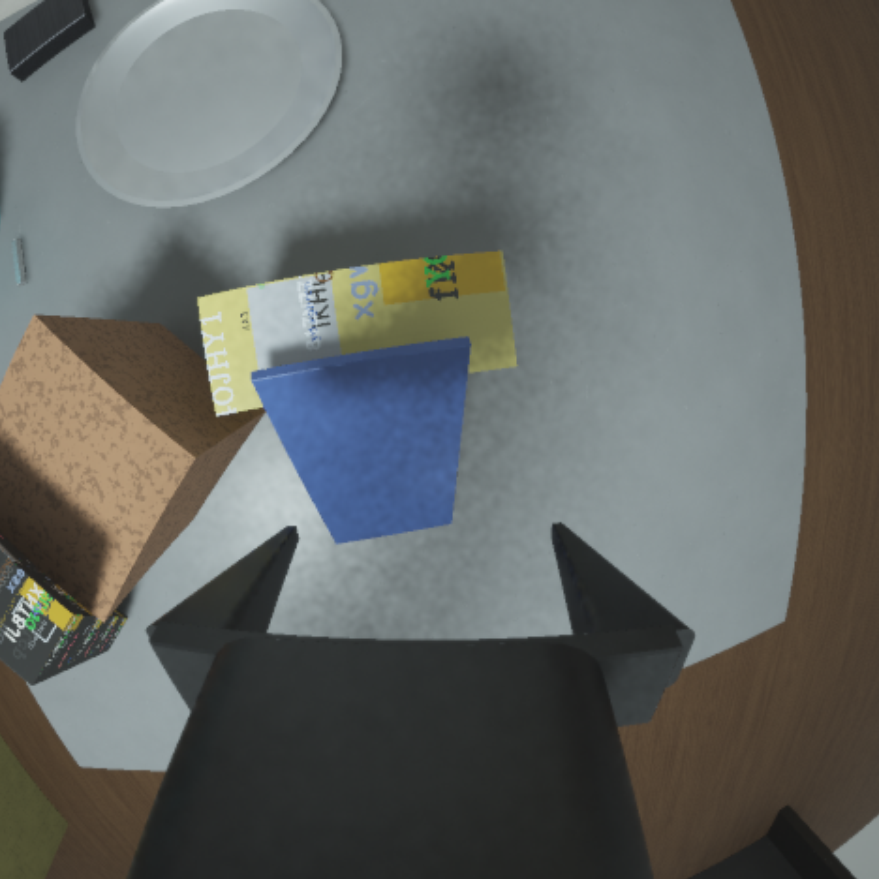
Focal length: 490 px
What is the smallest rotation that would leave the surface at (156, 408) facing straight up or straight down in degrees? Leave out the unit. 90
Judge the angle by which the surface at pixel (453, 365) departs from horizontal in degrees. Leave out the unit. 48
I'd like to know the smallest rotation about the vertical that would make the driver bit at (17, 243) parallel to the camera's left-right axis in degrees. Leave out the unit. 75
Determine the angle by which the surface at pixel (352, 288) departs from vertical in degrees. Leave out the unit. 90
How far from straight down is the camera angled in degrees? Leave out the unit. 14
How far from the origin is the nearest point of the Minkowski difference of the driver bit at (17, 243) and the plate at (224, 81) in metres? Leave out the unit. 0.074
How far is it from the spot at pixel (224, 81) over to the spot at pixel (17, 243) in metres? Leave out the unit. 0.185
